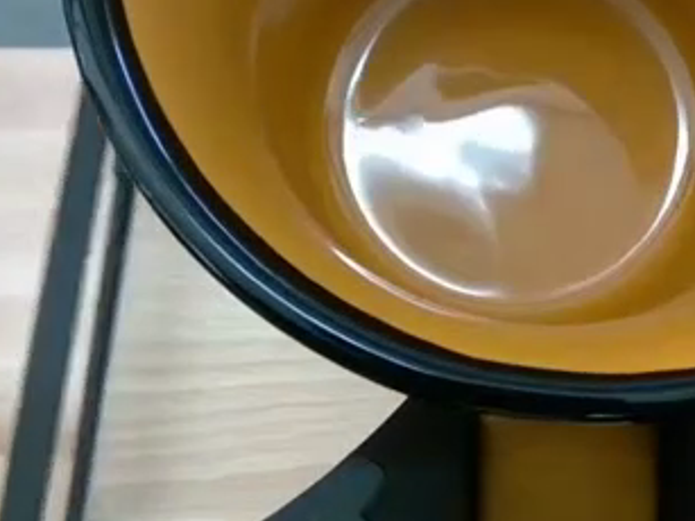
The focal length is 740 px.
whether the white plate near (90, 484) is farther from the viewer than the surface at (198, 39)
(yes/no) Not found.
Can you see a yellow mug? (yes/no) Yes.
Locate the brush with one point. No brush in view.
